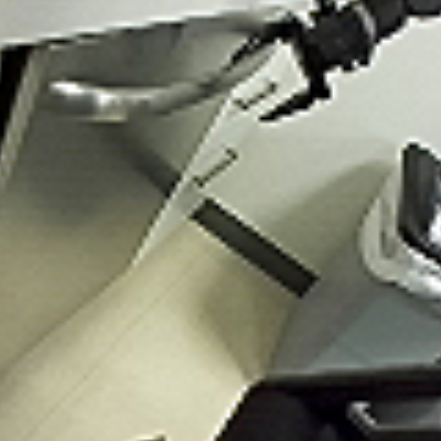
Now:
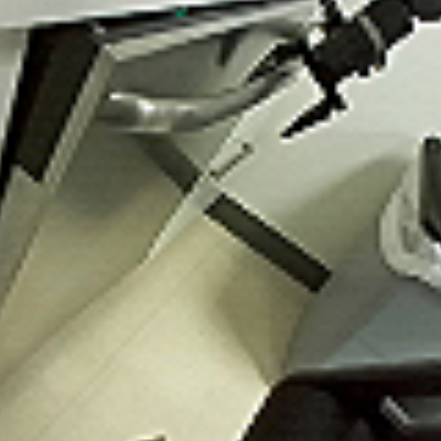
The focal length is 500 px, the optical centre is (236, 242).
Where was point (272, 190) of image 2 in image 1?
[257, 195]
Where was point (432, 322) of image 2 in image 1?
[411, 326]
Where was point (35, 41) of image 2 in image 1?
[7, 62]
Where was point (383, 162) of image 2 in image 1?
[366, 168]
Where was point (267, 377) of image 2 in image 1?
[252, 381]
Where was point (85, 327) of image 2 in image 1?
[70, 333]
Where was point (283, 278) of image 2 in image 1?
[270, 283]
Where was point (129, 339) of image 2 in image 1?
[115, 344]
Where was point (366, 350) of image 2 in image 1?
[348, 354]
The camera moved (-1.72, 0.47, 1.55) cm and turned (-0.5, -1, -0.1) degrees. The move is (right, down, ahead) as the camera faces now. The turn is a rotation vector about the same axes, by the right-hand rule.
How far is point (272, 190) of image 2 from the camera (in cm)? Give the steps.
Same point in image 1: (257, 195)
Lens distortion: small
With the camera's turn undone = (257, 195) rotated by (0.5, 1, 0.1) degrees = (266, 191)
Disparity in x = 266 − 272 = -6 px, too small to triangulate
Depth by eye ≈ 162.5 cm
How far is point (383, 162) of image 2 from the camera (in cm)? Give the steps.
Same point in image 1: (366, 168)
Lens distortion: small
With the camera's turn undone = (366, 168) rotated by (0.5, 1, 0.1) degrees = (376, 163)
Disparity in x = 376 − 383 = -7 px, too small to triangulate
Depth by eye ≈ 145.0 cm
